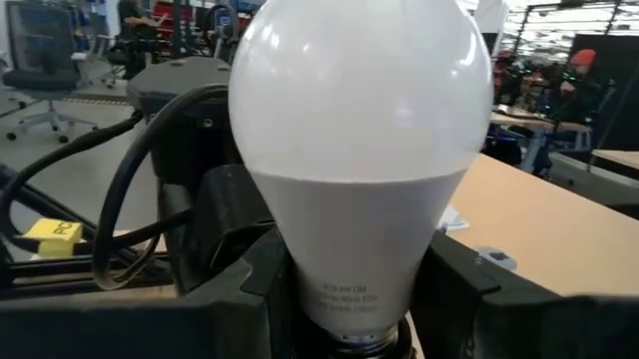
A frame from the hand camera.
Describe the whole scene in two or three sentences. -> A white light bulb stands upright in the foreground, between dark gripper parts at the bottom of the view. Black cables, one with a yellow tag, run along the left side, and a light wooden tabletop is on the right. The background is a busy indoor workspace with an office chair, equipment and people.
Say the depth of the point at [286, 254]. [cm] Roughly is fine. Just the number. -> 8
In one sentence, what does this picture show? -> It shows a close-up of a white light bulb at a robot gripper in an indoor workspace.
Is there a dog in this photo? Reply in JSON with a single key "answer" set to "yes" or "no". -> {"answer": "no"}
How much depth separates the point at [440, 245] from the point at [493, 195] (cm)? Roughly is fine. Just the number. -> 70
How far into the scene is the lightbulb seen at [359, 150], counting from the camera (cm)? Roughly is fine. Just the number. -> 5
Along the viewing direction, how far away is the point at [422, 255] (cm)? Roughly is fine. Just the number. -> 8
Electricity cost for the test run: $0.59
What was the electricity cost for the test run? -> The electricity cost for the test run was $0.59.
